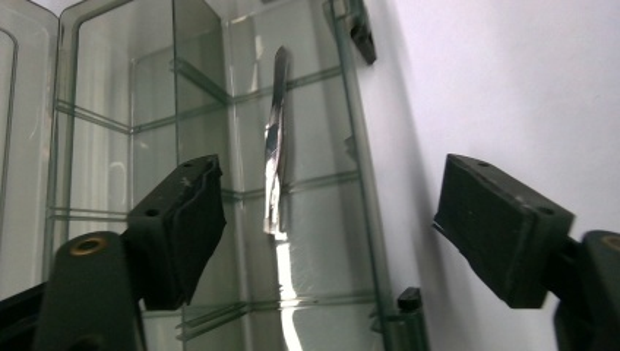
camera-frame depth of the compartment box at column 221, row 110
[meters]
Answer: Around 0.150 m
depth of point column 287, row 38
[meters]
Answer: Around 0.154 m
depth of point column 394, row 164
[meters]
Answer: Around 0.129 m
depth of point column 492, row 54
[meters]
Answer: Around 0.124 m
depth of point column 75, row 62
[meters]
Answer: Around 0.152 m
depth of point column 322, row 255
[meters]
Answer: Around 0.131 m
